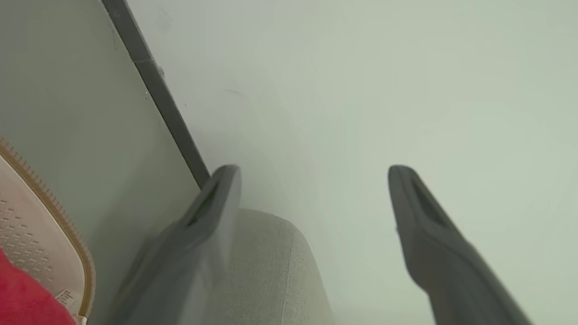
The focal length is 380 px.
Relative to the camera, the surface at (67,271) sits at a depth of 0.48 m.
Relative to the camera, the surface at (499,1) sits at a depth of 0.65 m.
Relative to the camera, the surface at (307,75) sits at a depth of 0.82 m.
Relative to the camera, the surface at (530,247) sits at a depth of 1.05 m.
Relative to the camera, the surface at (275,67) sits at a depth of 0.82 m.
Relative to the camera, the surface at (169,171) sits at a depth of 0.97 m.
